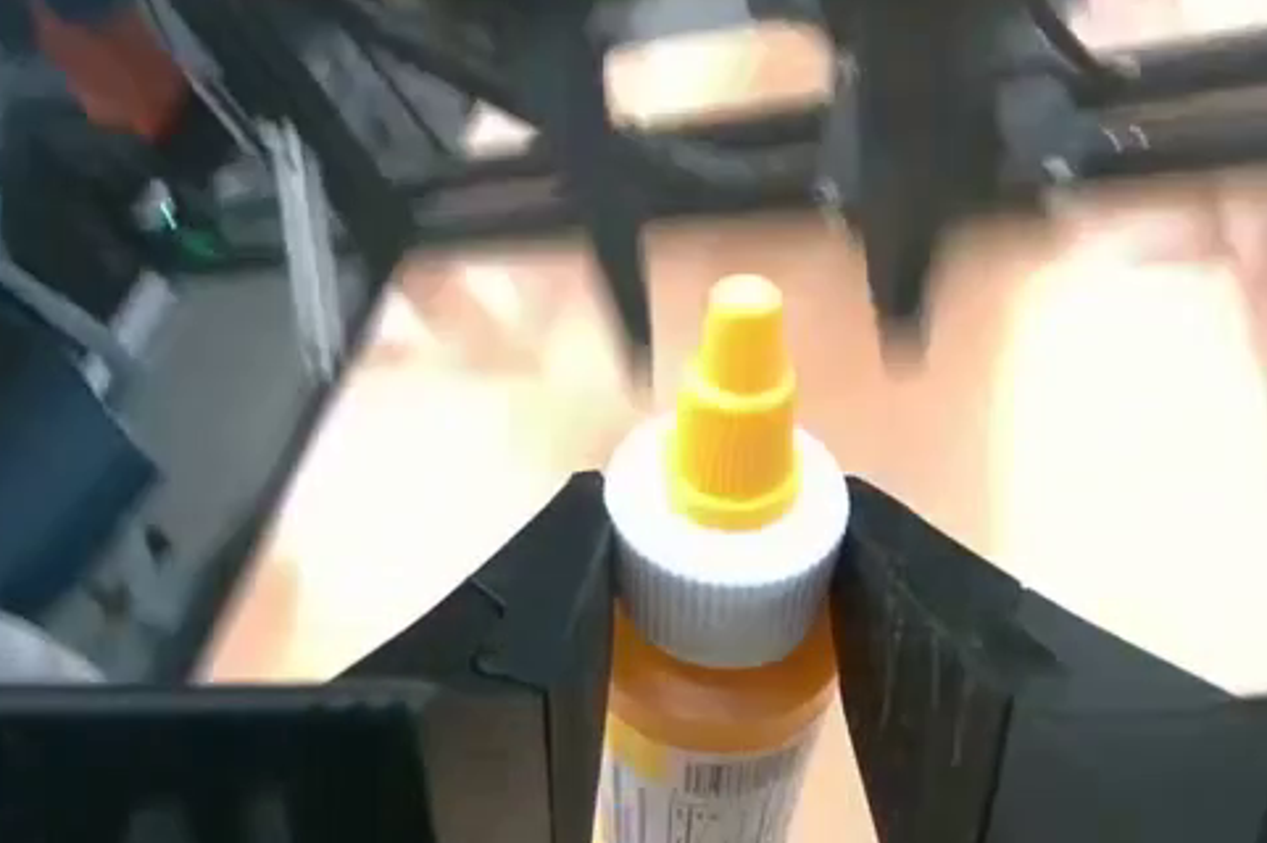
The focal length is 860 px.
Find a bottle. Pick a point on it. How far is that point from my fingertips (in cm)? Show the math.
Where the fingertips would meet: pixel (713, 543), depth ≈ 10.9 cm
Bottle: pixel (725, 480), depth ≈ 8.6 cm
Forward = object depth - fingertip depth = 8.6 - 10.9 = -2.3 cm
Right of the fingertips ≈ -0.1 cm
Down from the fingertips ≈ -1.0 cm
Total distance = √(forward² + right² + down²) = √((-2.3)² + (-0.1)² + (-1.0)²) = 2.5 cm
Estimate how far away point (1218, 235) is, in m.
0.38
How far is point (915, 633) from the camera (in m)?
0.08
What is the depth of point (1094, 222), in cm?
40.3
